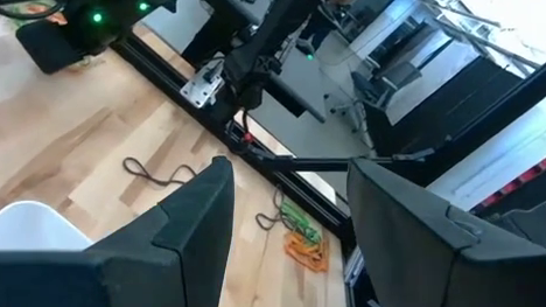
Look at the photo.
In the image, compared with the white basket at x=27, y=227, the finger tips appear higher.
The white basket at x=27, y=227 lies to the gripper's left.
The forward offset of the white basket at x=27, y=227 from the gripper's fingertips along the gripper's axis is 14.7 cm.
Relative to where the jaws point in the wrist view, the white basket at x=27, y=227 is 13.4 cm down.
